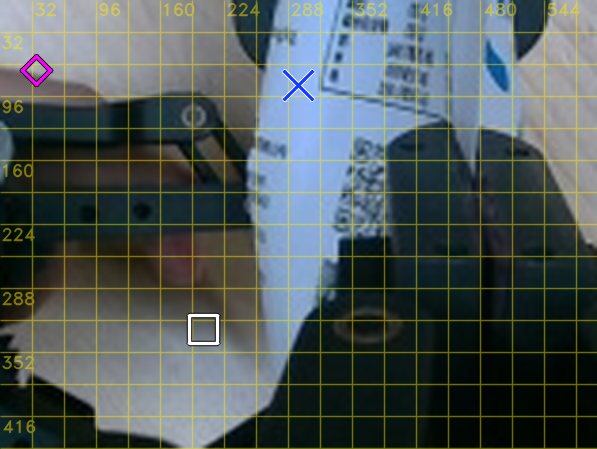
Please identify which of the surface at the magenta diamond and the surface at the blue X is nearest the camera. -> the surface at the blue X
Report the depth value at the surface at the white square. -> 281 mm
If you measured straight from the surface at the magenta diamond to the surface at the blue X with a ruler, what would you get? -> 169 mm
